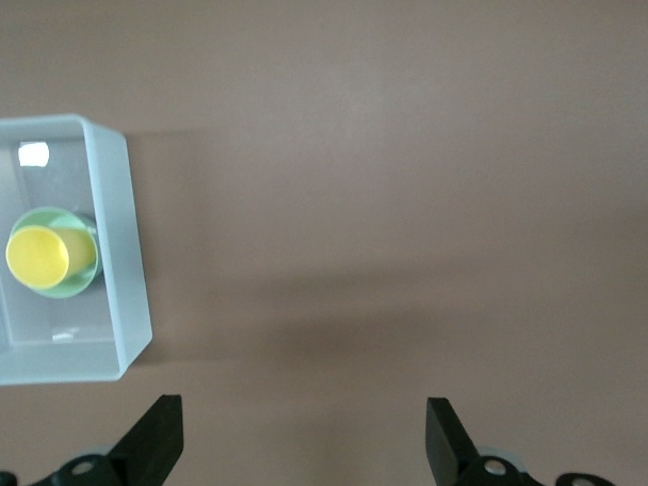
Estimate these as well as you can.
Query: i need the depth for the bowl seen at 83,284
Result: about 0.544 m
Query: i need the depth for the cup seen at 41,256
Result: about 0.507 m
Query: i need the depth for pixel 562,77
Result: about 0.521 m
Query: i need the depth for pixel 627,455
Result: about 0.607 m
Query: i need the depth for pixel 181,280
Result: about 0.599 m
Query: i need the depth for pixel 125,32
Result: about 0.538 m
